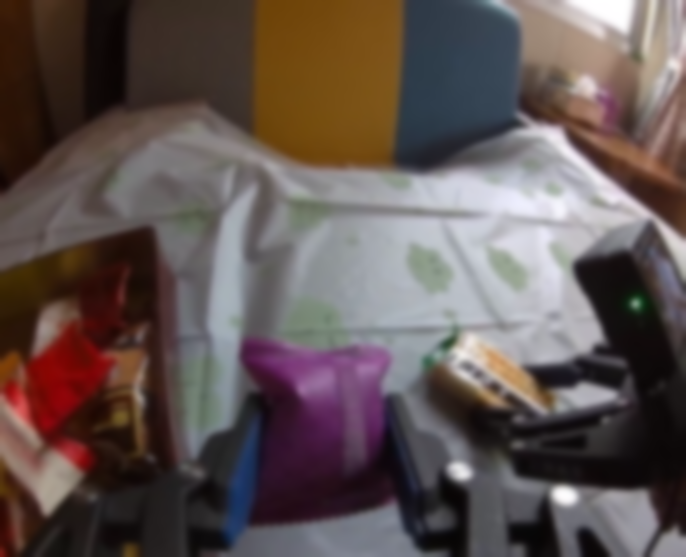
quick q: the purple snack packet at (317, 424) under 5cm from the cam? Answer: nope
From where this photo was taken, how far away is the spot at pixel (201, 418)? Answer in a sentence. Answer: That's 20.2cm.
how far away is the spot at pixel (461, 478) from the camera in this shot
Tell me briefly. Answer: Estimated at 7.1cm.
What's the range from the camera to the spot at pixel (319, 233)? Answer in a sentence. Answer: That's 34.8cm.
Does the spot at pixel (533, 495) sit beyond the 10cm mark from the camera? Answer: nope
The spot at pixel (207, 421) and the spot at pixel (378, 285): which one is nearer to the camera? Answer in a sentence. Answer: That would be the spot at pixel (207, 421).
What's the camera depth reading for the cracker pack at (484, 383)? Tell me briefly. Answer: About 22.2cm from the camera.
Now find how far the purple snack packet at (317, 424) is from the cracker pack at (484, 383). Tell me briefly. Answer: About 16.4cm.
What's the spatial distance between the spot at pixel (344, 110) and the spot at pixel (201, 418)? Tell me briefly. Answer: 86.8cm or so.
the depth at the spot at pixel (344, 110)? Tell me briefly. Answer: 88.3cm, roughly.
